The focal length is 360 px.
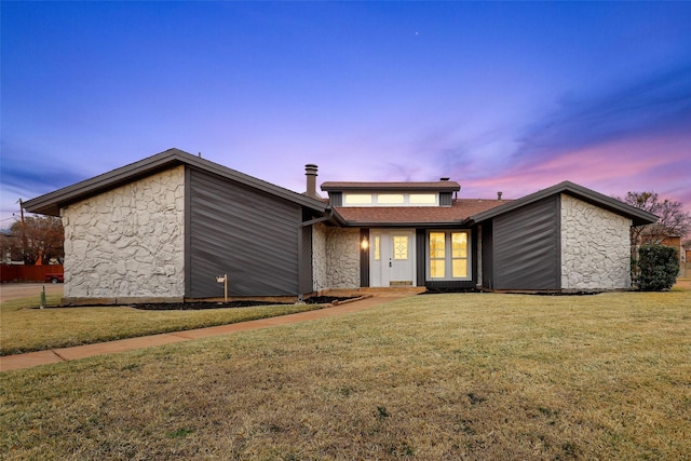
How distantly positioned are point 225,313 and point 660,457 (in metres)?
6.84

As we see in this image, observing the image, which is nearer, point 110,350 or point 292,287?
point 110,350

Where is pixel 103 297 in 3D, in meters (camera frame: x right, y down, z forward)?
(-6.47, 1.79, 9.69)

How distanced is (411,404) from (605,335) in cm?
355

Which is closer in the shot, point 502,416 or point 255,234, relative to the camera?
point 502,416

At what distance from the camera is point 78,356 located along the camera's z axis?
4387 mm

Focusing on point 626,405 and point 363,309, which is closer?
point 626,405

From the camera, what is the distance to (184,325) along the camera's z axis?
623cm

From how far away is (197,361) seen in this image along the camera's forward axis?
3963 millimetres

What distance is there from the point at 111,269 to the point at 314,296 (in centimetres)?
572

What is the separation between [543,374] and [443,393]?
109 cm

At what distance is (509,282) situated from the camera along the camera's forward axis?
39.4 feet

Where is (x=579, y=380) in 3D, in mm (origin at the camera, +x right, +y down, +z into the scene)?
(2017, 1295, 3133)

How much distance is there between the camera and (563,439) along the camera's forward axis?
7.23 ft

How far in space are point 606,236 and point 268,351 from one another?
12.2m

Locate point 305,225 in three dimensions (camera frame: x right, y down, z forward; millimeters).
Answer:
(-1128, -150, 10117)

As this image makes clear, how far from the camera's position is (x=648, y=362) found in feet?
11.7

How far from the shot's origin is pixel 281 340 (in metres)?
4.91

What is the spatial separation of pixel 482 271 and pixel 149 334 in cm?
1130

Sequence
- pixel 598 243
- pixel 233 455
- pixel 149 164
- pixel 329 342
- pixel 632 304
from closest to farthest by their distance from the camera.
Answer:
pixel 233 455 → pixel 329 342 → pixel 632 304 → pixel 149 164 → pixel 598 243

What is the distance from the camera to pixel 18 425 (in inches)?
97.5

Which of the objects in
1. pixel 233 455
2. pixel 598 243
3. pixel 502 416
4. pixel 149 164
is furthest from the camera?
pixel 598 243

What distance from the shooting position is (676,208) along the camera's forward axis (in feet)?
86.8
